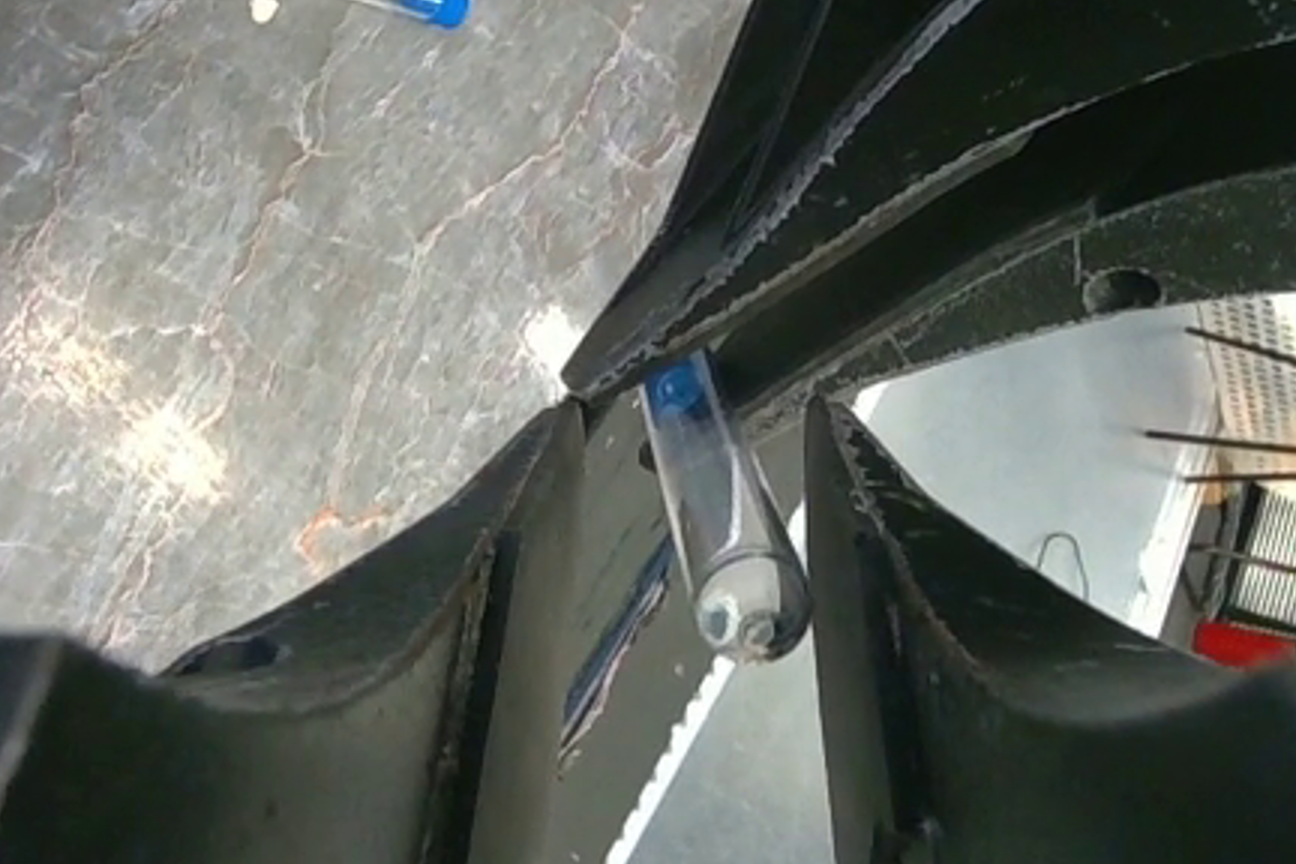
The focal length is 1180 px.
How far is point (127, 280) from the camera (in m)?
0.261
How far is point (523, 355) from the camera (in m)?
0.357
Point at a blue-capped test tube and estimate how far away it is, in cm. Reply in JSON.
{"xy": [742, 571], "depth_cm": 12.5}
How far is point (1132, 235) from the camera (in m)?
0.138
